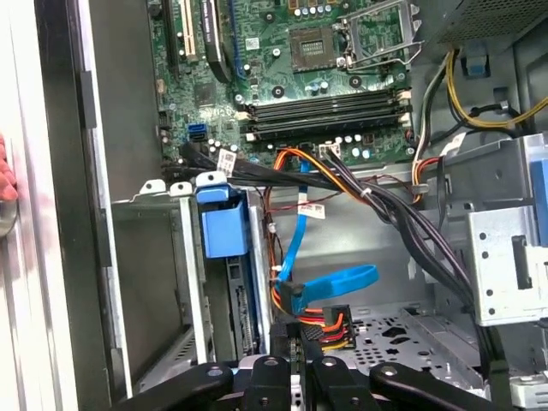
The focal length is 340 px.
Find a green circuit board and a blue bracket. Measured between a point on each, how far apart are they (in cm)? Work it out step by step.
Green circuit board: pixel (265, 26), depth ≈ 33.4 cm
Blue bracket: pixel (348, 280), depth ≈ 16.9 cm
Difference across the image ≈ 22.1 cm
Depth difference = 33.4 − 16.9 = 16.5 cm
Distance = √(difference across the image² + depth difference²) = √(22.1² + 16.5²) = 27.6 cm
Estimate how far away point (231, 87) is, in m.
0.335
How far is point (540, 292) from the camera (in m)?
0.178
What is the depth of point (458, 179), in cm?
25.1
